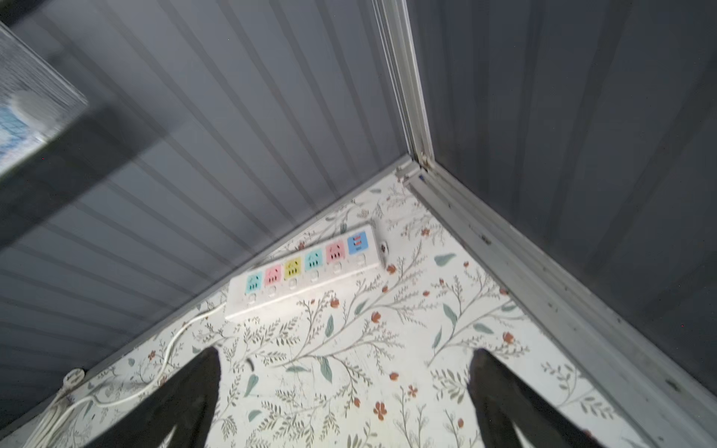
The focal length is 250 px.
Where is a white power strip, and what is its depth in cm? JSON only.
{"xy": [347, 255], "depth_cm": 41.7}
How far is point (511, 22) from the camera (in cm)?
23.0
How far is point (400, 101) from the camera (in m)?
0.472
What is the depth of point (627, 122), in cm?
18.9
